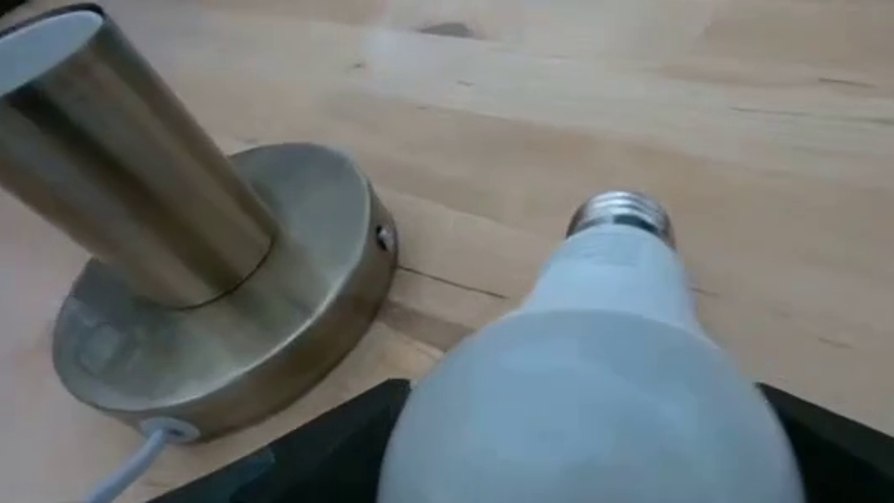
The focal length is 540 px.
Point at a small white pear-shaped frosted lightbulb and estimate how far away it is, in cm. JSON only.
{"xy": [588, 485], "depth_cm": 5.9}
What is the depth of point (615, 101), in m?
0.183
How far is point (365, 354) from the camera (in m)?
0.144
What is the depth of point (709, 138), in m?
0.162
